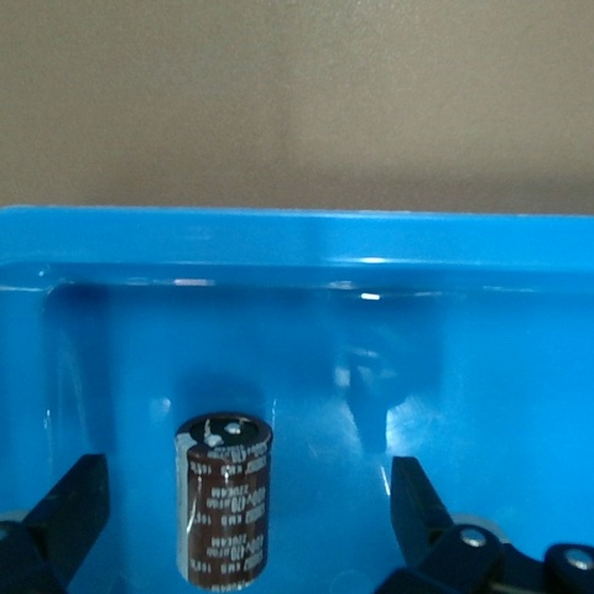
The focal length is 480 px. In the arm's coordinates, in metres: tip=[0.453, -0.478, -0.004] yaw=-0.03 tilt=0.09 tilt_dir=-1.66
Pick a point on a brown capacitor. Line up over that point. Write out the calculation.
Brown capacitor: at (228, 521)
Where the gripper would land: (249, 483)
Gap right in the picture ~ -0.005 m
Gap up in the picture ~ 0.002 m
Picture right, in the arm's axes = (cos(yaw), sin(yaw)) = (cos(-0.03), sin(-0.03)) = (1.000, -0.030)
Picture up, in the arm's axes = (-sin(yaw), cos(yaw)) = (0.030, 1.000)
Move = gap right * picture right + gap up * picture up = -0.005 * (1.000, -0.030) + 0.002 * (0.030, 1.000) = (-0.005, 0.002) m
Goal = tip + move = (0.453, -0.478) + (-0.005, 0.002) = (0.448, -0.476) m
Distance to move = sqrt((-0.005)**2 + 0.002**2) = 0.005 m
Lined up to begin with (within 0.02 m)? 0.005 < 0.02, so yes
